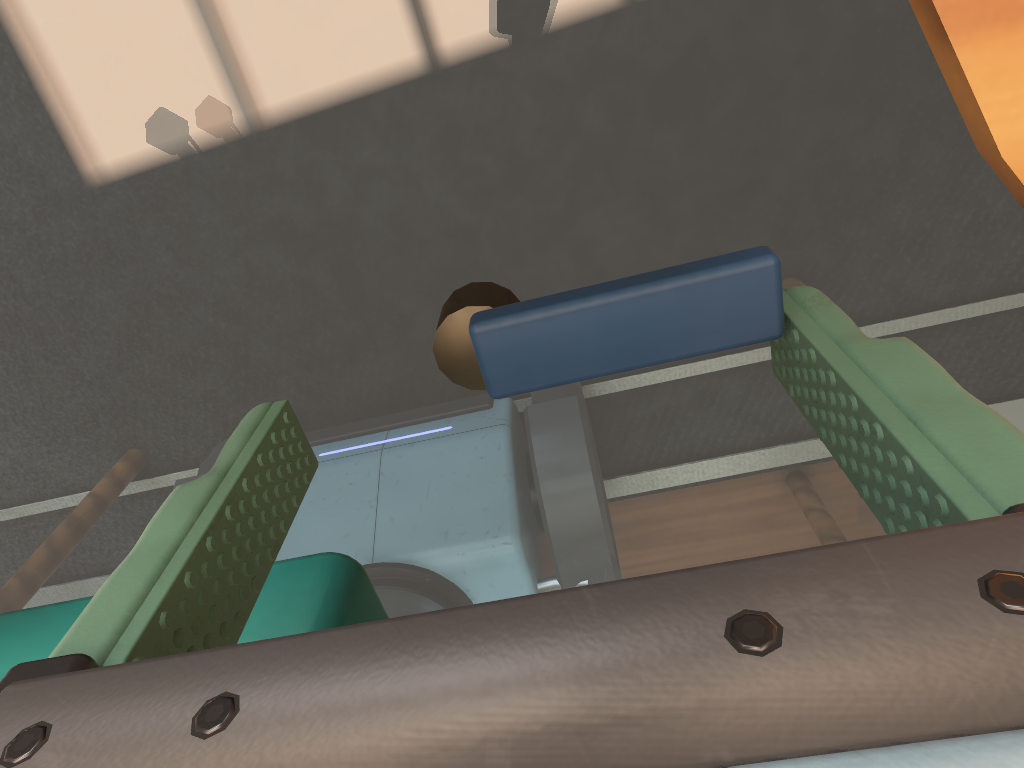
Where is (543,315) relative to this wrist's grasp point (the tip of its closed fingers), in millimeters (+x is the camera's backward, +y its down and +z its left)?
(28, -13, -3)

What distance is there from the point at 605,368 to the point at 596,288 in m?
0.016

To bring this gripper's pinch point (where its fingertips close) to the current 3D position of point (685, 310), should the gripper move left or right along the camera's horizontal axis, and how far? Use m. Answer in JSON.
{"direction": "right", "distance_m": 0.030}

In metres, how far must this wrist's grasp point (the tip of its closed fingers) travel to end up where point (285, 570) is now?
0.092

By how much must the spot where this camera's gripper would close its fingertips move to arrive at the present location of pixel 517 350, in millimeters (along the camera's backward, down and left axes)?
(24, -7, 2)

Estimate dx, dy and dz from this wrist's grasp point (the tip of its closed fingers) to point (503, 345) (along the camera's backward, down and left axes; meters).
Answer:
(0.025, -0.008, 0.005)

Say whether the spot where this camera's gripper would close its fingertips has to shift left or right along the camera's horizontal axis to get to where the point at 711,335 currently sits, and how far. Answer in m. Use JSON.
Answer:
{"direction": "right", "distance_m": 0.035}

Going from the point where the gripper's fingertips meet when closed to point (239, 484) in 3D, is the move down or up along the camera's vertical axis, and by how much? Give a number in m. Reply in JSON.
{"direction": "down", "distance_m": 0.019}

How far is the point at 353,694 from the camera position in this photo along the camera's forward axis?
0.061 m

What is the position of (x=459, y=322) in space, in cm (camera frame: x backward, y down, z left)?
(-13.4, -1.3, 1.1)

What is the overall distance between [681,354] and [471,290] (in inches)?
1.81

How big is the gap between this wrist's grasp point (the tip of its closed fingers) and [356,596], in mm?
81

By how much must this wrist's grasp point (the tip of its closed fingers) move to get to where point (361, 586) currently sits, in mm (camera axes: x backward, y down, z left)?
(-34, 58, 46)

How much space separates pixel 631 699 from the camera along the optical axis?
0.053 meters

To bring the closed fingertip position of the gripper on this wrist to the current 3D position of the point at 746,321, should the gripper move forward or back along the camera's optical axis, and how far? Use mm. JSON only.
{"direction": "back", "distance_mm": 28}

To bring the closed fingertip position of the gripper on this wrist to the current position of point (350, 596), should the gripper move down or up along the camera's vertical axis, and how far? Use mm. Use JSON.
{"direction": "down", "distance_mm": 58}

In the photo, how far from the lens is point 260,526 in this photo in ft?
0.434

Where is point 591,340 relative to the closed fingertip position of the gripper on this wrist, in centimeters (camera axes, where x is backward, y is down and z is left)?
(2.5, -0.9, -1.2)

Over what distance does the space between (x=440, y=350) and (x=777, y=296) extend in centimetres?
6.7

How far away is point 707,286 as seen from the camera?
122mm
